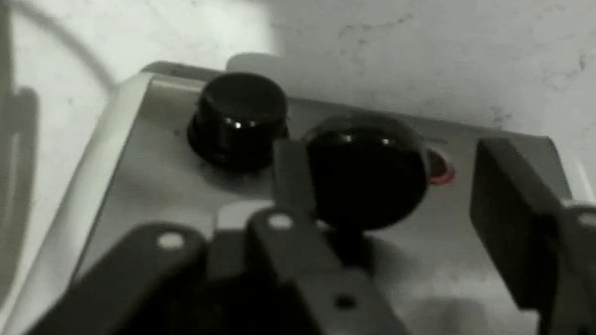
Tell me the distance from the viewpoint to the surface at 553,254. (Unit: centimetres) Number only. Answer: 13.2
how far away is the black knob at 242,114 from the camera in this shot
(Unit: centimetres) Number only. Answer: 19.8
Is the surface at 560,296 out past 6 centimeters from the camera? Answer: Yes.
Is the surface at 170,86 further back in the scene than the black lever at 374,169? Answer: Yes.
